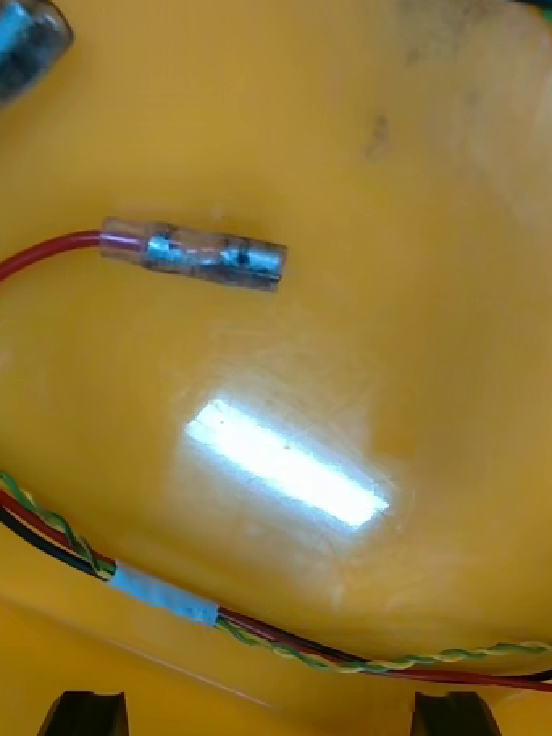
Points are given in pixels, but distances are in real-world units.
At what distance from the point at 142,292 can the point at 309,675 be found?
0.348 ft

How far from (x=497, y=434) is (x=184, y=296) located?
5.4 centimetres

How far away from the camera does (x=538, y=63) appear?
2.71 inches

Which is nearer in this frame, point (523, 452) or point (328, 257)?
point (328, 257)

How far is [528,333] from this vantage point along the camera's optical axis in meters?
0.09

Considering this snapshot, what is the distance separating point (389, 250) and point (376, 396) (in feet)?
0.08

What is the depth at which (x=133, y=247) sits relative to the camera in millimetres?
76

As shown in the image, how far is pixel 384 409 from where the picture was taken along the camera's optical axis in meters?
0.10

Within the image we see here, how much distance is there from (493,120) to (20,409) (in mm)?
75

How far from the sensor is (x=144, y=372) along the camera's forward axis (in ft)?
0.30

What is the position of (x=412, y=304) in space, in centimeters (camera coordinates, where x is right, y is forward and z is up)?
(1.8, 8.6, 0.8)

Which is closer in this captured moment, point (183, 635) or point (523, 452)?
point (523, 452)

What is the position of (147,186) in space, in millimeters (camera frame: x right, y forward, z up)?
(-15, 76, 21)

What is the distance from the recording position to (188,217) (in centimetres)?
7.8

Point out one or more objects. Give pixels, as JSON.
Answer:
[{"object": "cable", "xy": [165, 596]}]

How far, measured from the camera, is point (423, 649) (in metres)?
0.14

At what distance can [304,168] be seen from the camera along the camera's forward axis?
0.07 m
